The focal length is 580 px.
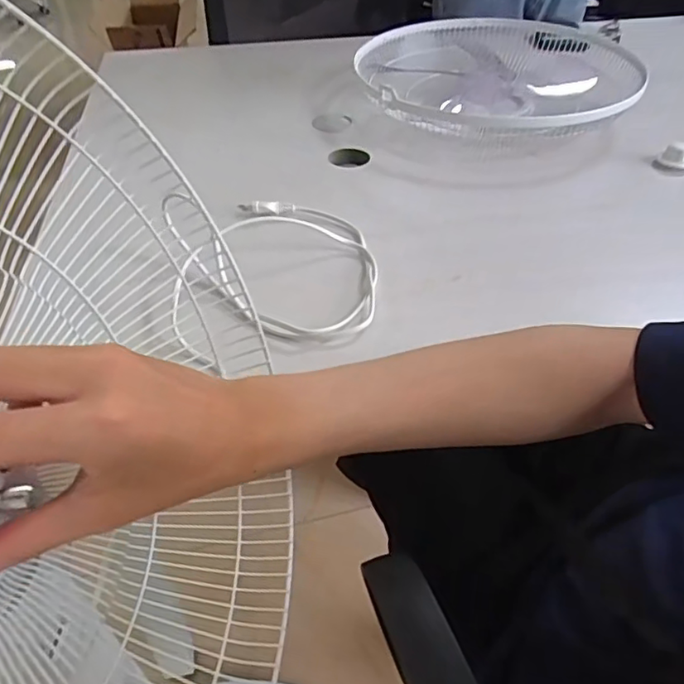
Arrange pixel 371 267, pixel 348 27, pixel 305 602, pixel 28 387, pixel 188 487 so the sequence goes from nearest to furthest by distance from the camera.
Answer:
pixel 28 387
pixel 188 487
pixel 371 267
pixel 305 602
pixel 348 27

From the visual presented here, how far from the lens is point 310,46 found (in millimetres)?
1117

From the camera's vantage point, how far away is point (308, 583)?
1035 millimetres

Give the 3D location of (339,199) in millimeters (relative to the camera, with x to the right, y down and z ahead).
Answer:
(-3, -178, 716)

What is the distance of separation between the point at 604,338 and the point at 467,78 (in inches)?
27.71

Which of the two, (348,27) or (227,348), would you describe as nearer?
(227,348)

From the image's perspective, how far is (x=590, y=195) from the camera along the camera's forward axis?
2.389ft

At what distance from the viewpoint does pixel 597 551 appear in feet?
1.754

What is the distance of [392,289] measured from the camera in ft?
1.947

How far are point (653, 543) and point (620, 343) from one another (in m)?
0.252

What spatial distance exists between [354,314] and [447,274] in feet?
0.404

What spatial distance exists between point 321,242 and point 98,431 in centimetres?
46.5

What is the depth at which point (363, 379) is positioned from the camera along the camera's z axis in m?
0.328

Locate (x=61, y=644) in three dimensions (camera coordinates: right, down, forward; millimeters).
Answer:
(-163, 176, 342)

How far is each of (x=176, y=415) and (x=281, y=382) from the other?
0.073 metres

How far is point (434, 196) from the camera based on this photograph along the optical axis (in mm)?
734

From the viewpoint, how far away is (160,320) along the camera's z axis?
55.6 centimetres

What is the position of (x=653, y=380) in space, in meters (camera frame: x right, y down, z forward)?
(0.180, 0.022, 0.330)

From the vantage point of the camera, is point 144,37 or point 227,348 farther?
point 144,37

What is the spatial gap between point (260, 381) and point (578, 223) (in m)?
0.525

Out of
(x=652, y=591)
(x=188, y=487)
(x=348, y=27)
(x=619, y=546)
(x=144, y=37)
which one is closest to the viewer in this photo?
(x=188, y=487)

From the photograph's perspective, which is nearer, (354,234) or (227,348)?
(227,348)

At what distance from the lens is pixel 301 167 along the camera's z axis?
79.0 cm
